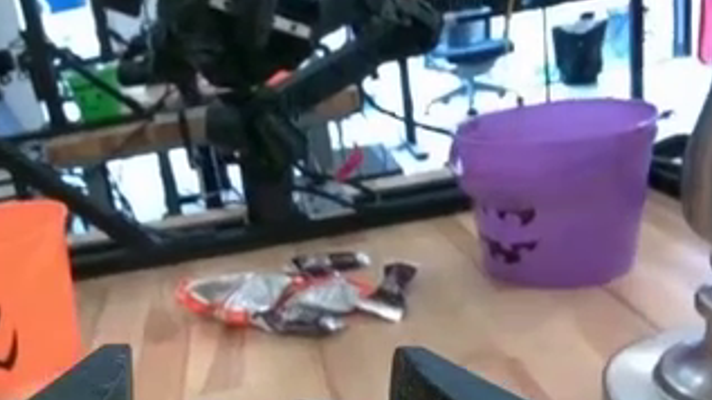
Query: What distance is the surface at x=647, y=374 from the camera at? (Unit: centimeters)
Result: Its depth is about 38 centimeters.
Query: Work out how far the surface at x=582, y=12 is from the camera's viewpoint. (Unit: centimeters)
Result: 432 centimeters, roughly.
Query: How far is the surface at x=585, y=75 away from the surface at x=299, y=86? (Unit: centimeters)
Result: My estimate is 383 centimeters.
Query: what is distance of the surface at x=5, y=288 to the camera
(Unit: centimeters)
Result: It's about 49 centimeters away.
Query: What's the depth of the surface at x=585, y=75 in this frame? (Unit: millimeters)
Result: 4344 millimeters, roughly.
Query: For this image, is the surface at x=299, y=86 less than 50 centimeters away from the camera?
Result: No.
